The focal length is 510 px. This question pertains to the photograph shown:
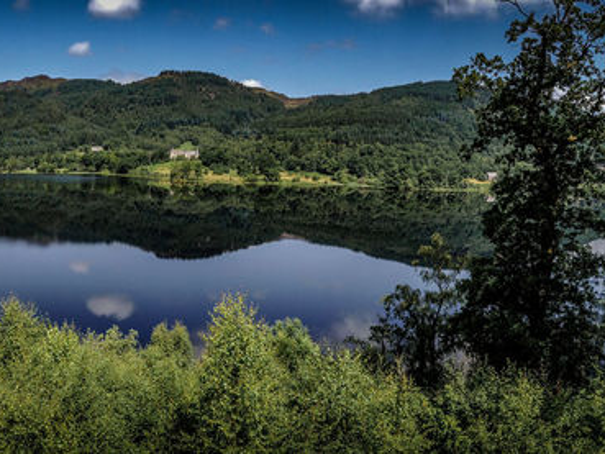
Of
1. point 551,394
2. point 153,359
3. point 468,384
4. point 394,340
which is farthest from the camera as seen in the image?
point 394,340

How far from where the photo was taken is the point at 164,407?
24417 millimetres

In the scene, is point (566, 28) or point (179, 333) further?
point (179, 333)

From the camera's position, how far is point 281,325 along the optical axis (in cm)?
5252

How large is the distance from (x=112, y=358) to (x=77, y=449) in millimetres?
17599

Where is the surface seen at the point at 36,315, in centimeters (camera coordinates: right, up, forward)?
(-3234, -1078, 6098)

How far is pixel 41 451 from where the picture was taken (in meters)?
22.2

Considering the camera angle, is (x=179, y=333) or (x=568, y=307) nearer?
(x=568, y=307)

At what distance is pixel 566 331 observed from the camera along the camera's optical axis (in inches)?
847

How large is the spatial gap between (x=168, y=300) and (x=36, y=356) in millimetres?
35683

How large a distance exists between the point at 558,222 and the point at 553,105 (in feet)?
15.0

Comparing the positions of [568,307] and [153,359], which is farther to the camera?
[153,359]

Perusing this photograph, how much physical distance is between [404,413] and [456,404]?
7.57 ft

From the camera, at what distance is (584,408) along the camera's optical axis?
1889cm

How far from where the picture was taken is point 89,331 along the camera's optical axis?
5041cm

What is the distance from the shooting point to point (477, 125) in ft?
66.1

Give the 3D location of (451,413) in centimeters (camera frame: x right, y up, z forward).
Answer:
(617, -777, 2123)

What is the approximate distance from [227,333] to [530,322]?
1269 centimetres

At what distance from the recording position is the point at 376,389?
25.9m

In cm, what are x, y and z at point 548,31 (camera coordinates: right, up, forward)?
(845, 672, 1769)

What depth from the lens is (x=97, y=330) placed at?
5777cm

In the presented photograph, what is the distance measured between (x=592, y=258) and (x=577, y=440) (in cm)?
725

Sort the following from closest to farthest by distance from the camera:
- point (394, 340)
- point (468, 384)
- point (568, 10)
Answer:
point (568, 10), point (468, 384), point (394, 340)
